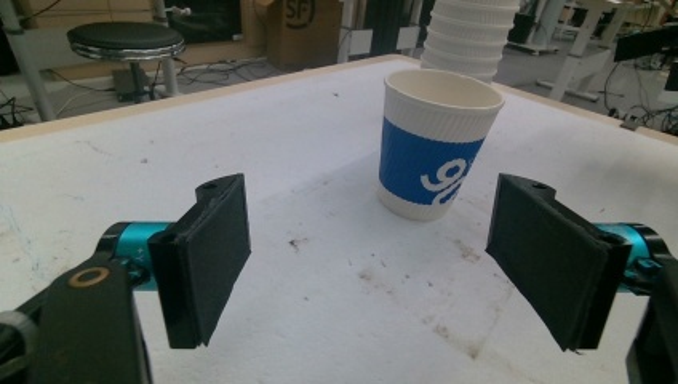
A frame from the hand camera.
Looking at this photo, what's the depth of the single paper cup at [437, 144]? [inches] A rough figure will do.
9 inches
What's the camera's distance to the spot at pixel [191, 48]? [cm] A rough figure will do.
241 centimeters
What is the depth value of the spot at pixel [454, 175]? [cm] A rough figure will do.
24 centimeters
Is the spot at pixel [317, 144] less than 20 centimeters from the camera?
no
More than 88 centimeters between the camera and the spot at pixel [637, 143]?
no
